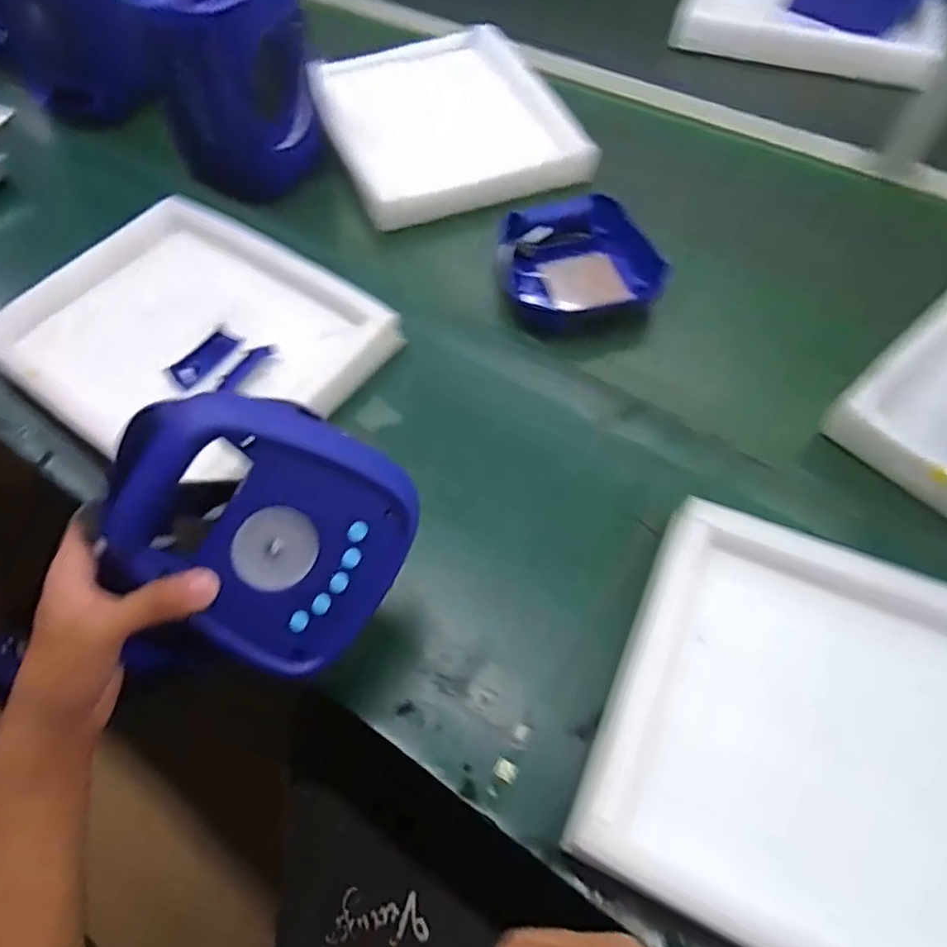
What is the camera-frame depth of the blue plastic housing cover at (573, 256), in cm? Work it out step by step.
Edge pixels: (498, 265), (668, 265)
Physical span parallel to the image plane ≈ 19.2 cm
Span in pixels = 668 - 498 = 170 px
Focal length ≈ 640 px
Depth = focal length · physical span / span in pixels = 640 · 19.2 / 170 = 72.3 cm
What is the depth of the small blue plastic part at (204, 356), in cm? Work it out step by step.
Edge pixels: (174, 384), (234, 335)
Physical span parallel to the image plane ≈ 7.9 cm
Span in pixels = √((234 - 174)² + (384 - 335)²) = 77 px
Depth = focal length · physical span / span in pixels = 640 · 7.9 / 77 = 65.7 cm
